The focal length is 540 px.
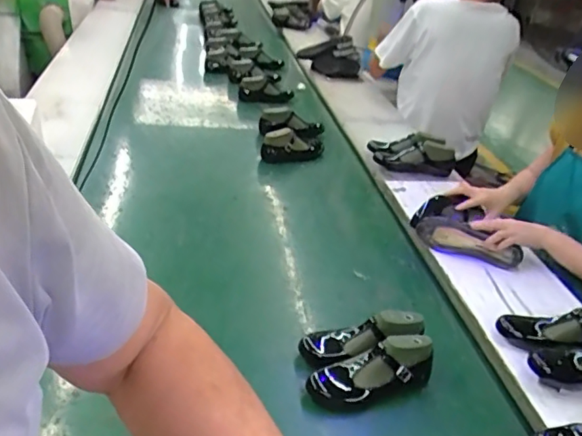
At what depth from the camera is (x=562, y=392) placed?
907mm

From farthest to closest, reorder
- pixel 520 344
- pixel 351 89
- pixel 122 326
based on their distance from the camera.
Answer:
pixel 351 89
pixel 520 344
pixel 122 326

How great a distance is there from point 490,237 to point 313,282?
0.405 meters

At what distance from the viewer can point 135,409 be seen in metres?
0.390

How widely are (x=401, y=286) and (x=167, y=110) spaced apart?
1201 millimetres

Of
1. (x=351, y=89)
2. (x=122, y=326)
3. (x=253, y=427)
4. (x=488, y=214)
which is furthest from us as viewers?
(x=351, y=89)

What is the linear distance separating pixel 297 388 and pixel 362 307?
28.2 cm

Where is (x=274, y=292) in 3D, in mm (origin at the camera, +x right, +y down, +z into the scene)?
(-36, 164, 1191)

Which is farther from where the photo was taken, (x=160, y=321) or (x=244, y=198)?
(x=244, y=198)

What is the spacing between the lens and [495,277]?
3.946 ft

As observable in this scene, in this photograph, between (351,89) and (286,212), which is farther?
(351,89)

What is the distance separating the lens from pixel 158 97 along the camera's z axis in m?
2.130

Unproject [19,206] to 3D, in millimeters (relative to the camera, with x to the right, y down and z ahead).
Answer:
(-120, -5, 231)

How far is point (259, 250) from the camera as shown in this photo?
1.266m

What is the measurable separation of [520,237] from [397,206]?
1.116 feet

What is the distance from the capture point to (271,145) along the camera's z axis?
174.0 centimetres

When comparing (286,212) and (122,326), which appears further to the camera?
(286,212)

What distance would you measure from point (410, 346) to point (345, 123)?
129.8cm

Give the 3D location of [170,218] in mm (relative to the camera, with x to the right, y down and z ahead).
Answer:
(-346, 1, 1528)

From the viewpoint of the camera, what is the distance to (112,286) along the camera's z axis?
32.9cm

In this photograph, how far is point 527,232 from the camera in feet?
4.068

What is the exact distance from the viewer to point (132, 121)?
1950mm

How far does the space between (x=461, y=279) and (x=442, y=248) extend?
0.089 m
